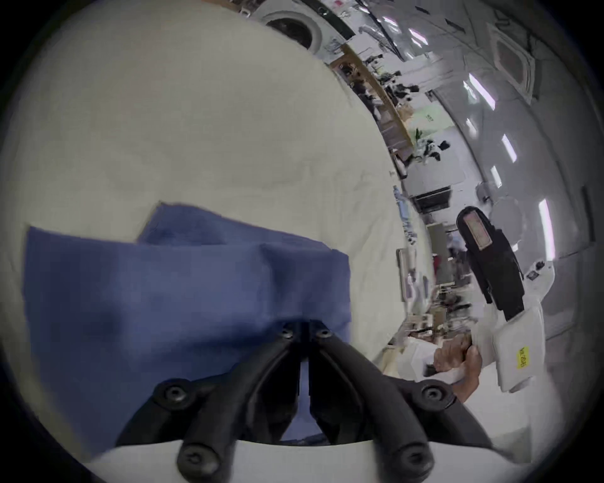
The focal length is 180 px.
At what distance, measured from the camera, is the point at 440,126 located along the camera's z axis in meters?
3.08

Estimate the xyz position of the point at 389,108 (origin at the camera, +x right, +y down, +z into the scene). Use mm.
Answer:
(823, -1263, 1259)

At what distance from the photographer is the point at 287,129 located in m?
0.21

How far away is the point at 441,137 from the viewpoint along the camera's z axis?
3.26m

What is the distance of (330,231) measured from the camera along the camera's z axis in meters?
0.23

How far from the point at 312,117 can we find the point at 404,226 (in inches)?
21.78

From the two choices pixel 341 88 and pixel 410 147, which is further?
pixel 410 147

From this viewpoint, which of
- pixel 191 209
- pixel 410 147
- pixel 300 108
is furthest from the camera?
pixel 410 147

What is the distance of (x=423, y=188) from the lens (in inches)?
154.94

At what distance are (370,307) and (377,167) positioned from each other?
43.4 cm

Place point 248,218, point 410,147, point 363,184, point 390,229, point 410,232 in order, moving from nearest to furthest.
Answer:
point 248,218 < point 363,184 < point 390,229 < point 410,232 < point 410,147

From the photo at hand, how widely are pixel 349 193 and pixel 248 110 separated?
0.21 m

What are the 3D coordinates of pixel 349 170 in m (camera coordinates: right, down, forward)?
(0.091, -0.140, 0.325)

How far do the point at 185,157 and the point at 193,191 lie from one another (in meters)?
0.03

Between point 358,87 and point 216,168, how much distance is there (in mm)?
5583

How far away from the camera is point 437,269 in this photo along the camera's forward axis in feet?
8.75

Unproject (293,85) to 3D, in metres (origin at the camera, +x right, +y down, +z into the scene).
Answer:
(-0.016, -0.310, 0.266)

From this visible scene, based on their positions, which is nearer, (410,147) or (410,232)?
(410,232)

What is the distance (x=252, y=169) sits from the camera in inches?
6.21

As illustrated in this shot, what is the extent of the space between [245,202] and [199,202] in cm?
4.1

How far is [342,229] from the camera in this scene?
0.26 m

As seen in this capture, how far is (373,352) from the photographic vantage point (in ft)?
0.90
